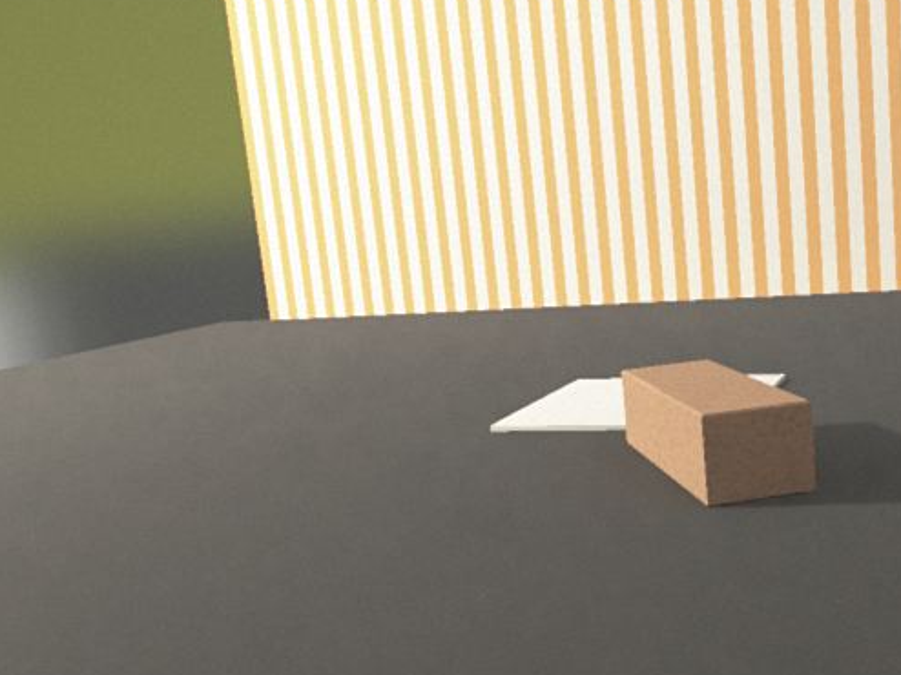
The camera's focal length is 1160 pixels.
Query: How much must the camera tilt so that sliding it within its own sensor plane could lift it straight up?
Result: 7°
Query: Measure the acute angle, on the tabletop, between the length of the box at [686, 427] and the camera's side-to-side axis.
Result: 84°
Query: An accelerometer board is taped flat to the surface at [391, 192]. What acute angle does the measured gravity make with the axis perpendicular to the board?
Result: 90°
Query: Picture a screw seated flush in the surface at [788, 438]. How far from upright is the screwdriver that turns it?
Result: 90°
